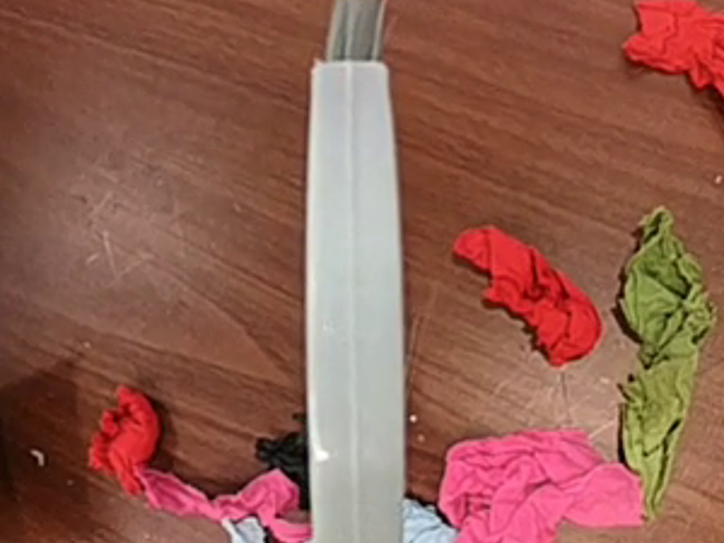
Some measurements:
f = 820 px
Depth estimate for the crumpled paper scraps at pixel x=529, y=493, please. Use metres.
Approximately 0.280 metres.
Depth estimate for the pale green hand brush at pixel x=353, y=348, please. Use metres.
Approximately 0.081 metres.
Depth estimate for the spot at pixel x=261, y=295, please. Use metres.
Approximately 0.321 metres.
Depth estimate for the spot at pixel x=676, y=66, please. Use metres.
Approximately 0.307 metres.
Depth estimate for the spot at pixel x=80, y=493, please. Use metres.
Approximately 0.316 metres.
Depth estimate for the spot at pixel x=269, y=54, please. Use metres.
Approximately 0.344 metres.
